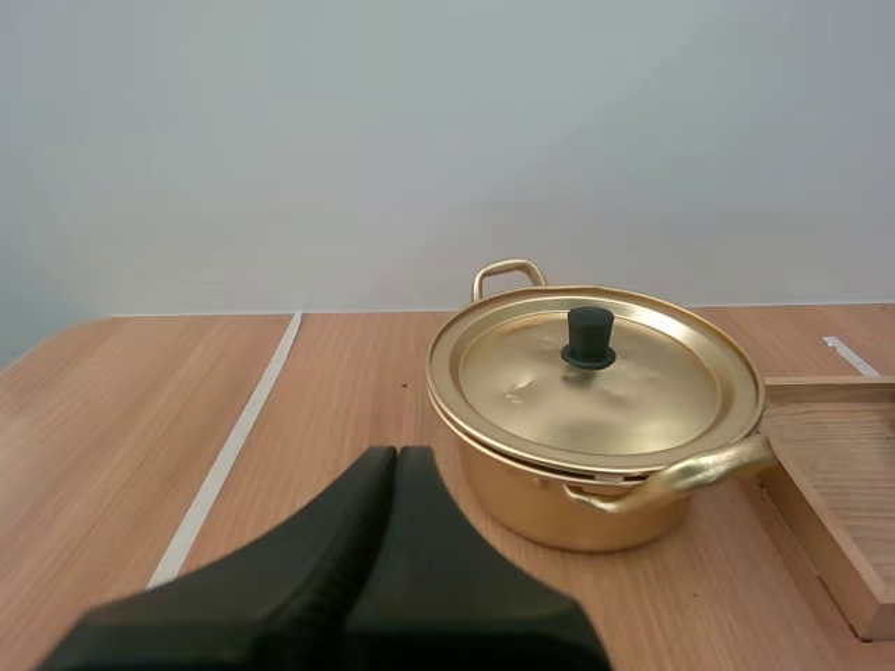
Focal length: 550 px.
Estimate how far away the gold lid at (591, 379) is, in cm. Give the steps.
Actual size ≈ 16.6 cm
Edge pixels: (436, 335), (754, 427)
Apparent size = √((754 − 436)² + (427 − 335)²) = 331 px
Depth = focal length × actual size / apparent size = 550 × 16.6 / 331 = 27.6 cm
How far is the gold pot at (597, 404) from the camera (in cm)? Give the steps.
Actual size ≈ 15.7 cm
Edge pixels: (427, 370), (762, 468)
Apparent size = √((762 − 427)² + (468 − 370)²) = 349 px
Depth = focal length × actual size / apparent size = 550 × 15.7 / 349 = 24.7 cm
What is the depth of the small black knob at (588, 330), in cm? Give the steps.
Actual size ≈ 3.3 cm
Edge pixels: (588, 306), (588, 369)
Apparent size = 369 − 306 = 63 px
Depth = focal length × actual size / apparent size = 550 × 3.3 / 63 = 28.8 cm
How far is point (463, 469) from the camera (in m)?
0.299
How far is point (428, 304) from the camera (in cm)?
50.2
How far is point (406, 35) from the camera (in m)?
0.390
